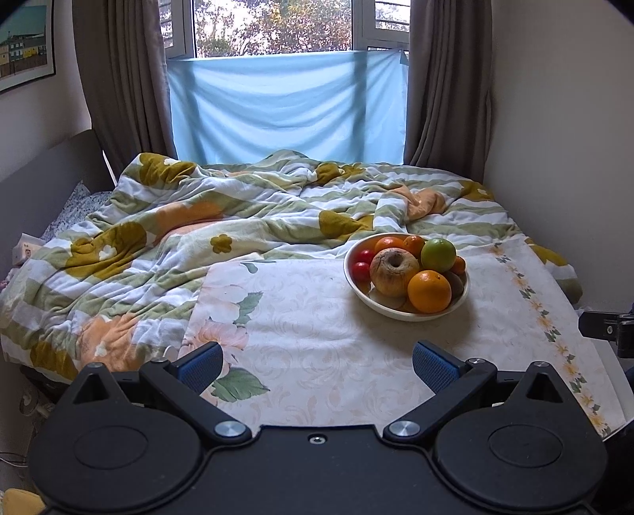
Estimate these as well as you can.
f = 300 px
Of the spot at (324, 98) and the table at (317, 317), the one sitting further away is the spot at (324, 98).
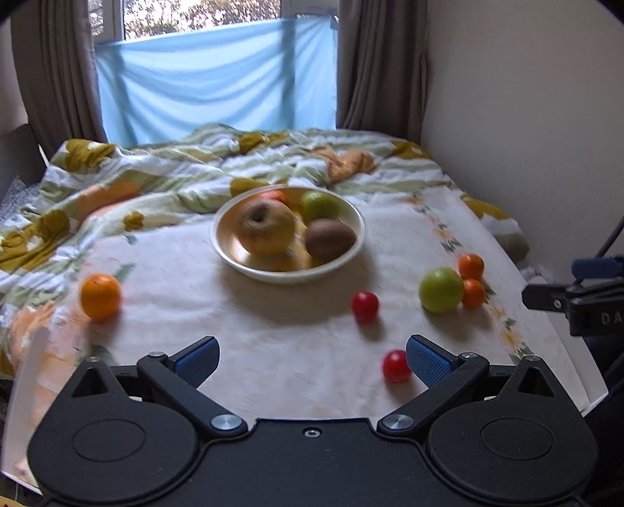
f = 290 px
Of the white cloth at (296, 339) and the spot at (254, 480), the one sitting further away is the white cloth at (296, 339).
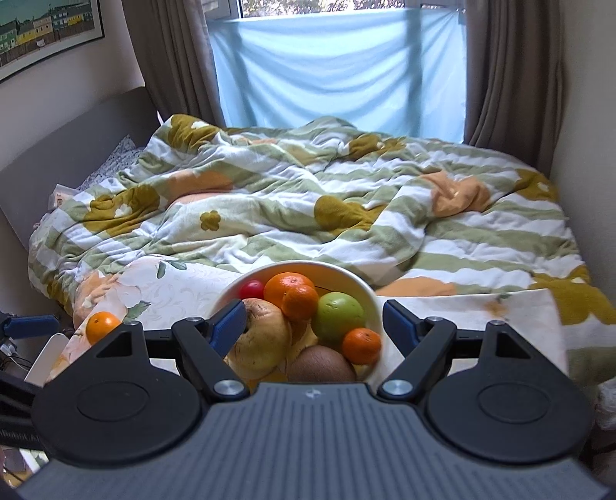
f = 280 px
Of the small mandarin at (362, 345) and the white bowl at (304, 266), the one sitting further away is the white bowl.
